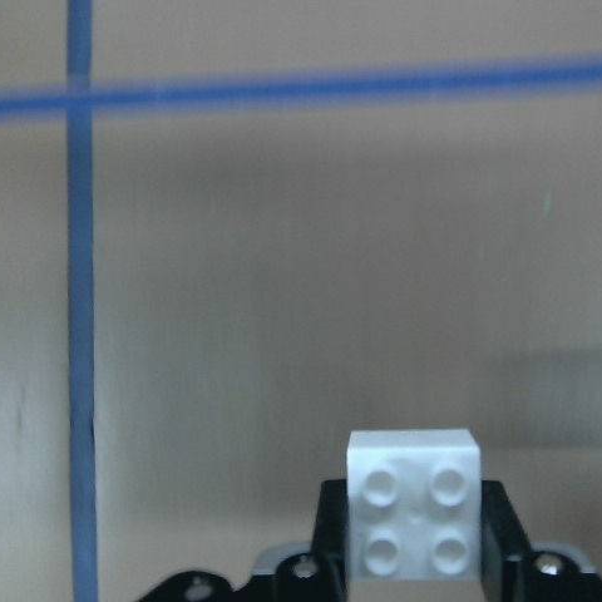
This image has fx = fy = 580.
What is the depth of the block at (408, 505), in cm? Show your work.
True span ≈ 3.1 cm
Opposite edges: (349, 505), (479, 505)
Apparent span = 479 − 349 = 130 px
Distance from the camera = focal length × true span ÷ apparent span = 580 × 3.1 ÷ 130 = 13.8 cm
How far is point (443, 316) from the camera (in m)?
0.21
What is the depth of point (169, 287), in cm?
22.3
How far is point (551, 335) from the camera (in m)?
0.21
